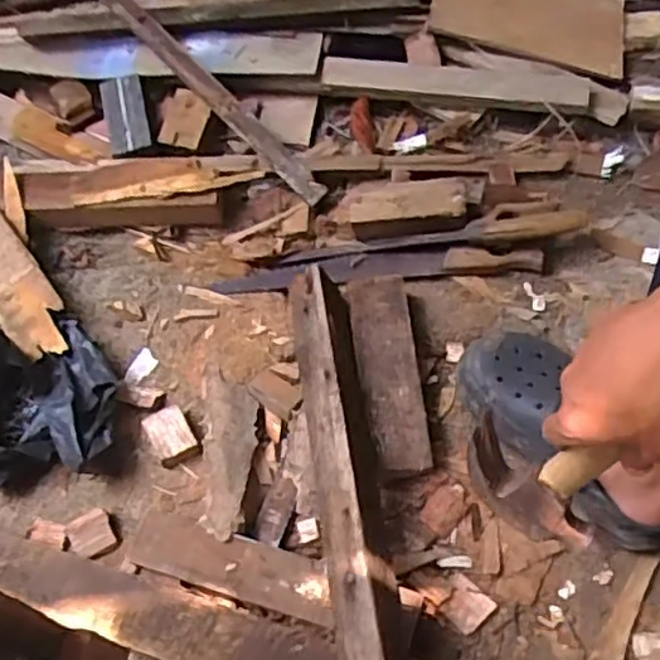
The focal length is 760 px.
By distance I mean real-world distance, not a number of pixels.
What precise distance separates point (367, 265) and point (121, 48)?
1.486 ft

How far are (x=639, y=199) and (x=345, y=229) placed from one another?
36.8cm

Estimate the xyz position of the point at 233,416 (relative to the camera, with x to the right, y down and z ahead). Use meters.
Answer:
(-0.102, 0.093, 0.816)

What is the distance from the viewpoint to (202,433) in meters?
0.802

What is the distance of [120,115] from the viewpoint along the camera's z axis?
1012mm

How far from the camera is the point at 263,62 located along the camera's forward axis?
1068 mm

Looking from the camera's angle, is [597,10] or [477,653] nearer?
[477,653]

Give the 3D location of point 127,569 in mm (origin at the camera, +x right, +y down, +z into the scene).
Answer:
(-192, 230, 724)

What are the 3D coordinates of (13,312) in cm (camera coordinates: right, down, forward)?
(-35.2, -1.6, 88.4)

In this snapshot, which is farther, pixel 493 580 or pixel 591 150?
pixel 591 150

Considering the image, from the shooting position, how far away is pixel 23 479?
0.801 m

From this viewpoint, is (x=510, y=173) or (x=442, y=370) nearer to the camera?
(x=442, y=370)

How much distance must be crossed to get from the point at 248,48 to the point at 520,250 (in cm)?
46.1

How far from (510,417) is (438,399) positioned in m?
0.113

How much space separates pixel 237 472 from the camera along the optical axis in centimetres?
76.8

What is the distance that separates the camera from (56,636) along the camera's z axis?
17.50 inches

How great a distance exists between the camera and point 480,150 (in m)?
1.005

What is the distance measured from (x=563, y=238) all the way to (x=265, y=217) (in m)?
0.376

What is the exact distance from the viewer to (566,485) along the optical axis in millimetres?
475

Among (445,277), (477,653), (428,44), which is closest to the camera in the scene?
(477,653)

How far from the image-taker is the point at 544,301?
0.858 metres

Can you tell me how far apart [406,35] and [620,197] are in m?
0.346

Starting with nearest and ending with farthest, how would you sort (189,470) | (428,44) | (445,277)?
(189,470)
(445,277)
(428,44)
